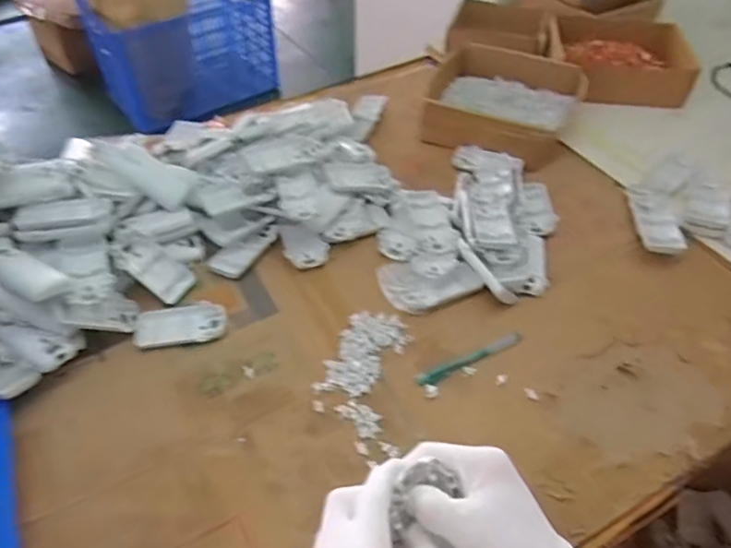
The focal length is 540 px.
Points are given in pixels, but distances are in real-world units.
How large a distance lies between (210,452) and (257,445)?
0.044 meters

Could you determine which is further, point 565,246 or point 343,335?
point 565,246

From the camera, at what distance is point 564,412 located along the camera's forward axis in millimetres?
540

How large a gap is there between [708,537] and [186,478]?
0.750 m

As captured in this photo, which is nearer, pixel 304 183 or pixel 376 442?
pixel 376 442

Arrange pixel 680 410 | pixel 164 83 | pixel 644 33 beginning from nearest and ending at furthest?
pixel 680 410
pixel 644 33
pixel 164 83

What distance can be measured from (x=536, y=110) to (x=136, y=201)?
23.80 inches

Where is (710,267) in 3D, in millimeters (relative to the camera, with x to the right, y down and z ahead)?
(406, -8, 662)

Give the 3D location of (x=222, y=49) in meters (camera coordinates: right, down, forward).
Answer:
(-0.541, -0.851, 2.032)

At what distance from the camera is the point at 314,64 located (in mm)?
2338

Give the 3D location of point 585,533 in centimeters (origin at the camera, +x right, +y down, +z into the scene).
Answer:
(18.7, 22.2, 47.3)

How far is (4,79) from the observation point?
2.104 meters

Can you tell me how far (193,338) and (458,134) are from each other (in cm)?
46.6

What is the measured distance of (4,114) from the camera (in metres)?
1.951

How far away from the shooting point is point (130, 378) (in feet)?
1.813

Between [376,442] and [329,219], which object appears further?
[329,219]

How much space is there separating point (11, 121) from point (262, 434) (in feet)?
6.498

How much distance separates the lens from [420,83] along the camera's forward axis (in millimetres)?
888

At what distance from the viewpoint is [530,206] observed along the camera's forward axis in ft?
2.273

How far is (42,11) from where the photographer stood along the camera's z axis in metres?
1.915

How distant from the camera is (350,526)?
31.3cm

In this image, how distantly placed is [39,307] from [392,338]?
36.1 cm

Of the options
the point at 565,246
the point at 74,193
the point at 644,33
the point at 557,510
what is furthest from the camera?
the point at 644,33
